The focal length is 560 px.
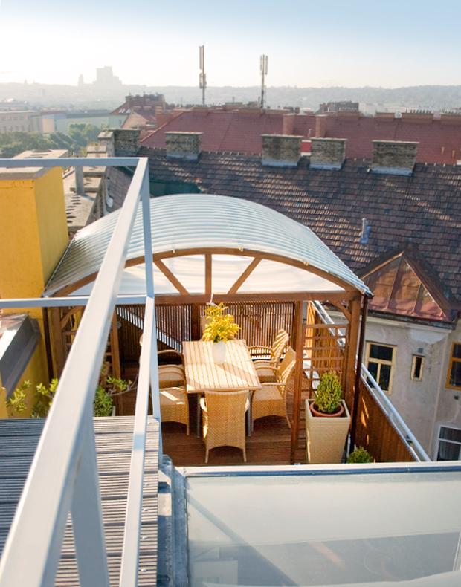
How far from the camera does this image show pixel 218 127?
27719 millimetres

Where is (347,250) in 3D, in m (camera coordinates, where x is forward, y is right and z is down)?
(14.18, 2.97, -1.08)

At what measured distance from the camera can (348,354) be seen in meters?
6.50

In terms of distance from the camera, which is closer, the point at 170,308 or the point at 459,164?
the point at 170,308

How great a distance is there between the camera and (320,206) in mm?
15391

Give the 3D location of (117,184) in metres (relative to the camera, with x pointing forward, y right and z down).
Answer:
(14.62, -2.95, -2.85)

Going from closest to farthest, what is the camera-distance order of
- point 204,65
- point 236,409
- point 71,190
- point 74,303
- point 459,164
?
point 74,303
point 236,409
point 71,190
point 459,164
point 204,65

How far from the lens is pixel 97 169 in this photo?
37.0 feet

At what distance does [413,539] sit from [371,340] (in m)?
11.2

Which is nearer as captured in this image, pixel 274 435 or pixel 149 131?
pixel 274 435

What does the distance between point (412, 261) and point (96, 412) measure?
1005cm

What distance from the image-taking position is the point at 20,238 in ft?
17.8

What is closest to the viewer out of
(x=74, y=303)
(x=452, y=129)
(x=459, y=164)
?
(x=74, y=303)

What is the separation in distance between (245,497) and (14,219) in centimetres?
379

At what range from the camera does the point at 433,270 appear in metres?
13.2

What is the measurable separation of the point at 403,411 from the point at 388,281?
3.27m

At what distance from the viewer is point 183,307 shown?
7703 millimetres

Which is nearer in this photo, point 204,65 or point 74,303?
point 74,303

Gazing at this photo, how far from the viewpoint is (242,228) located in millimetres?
6594

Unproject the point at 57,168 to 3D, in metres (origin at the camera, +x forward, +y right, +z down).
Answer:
(6.40, -1.98, -1.44)

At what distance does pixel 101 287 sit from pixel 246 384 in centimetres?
526

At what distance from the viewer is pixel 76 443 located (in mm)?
623

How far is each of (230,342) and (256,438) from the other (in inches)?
49.6
